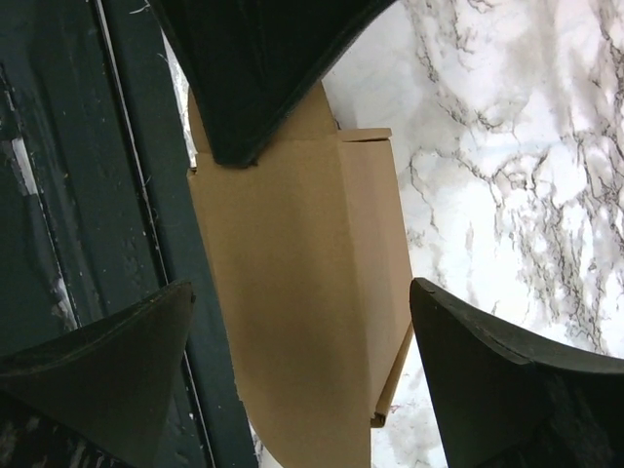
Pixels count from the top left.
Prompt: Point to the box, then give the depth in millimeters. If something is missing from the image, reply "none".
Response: <292, 323>, 146mm

